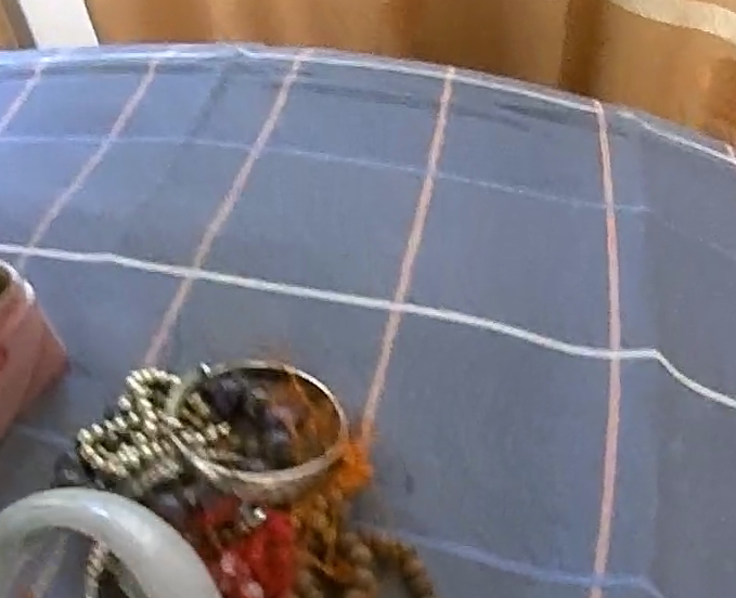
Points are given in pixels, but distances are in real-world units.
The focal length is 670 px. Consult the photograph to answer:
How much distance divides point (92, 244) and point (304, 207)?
0.10 meters

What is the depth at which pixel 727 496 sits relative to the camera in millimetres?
218

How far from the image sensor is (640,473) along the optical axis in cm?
22.0

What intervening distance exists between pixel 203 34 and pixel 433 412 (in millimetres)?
720

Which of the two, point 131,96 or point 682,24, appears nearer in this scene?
point 131,96

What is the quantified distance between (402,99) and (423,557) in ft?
0.84

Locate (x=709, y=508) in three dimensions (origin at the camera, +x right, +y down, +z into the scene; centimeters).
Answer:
(13.0, 6.5, 21.4)

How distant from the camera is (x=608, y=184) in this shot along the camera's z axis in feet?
1.07

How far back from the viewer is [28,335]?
0.737 feet

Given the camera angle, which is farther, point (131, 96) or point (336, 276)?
point (131, 96)

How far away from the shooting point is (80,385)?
0.797 ft

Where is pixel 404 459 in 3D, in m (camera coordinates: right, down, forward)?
(0.013, 0.054, 0.223)

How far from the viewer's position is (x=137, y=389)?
0.712 ft

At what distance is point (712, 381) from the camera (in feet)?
0.82

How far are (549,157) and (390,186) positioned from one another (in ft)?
0.29

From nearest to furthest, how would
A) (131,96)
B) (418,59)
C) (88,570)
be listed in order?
(88,570) < (131,96) < (418,59)

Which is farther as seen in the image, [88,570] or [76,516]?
[88,570]

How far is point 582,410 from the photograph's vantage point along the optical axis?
237 mm

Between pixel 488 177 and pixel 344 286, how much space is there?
0.10m

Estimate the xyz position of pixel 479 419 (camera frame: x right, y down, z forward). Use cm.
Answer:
(4.1, 4.1, 23.4)

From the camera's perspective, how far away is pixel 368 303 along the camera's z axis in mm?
269

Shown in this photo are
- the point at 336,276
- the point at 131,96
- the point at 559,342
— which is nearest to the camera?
the point at 559,342

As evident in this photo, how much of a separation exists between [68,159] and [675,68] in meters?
0.60
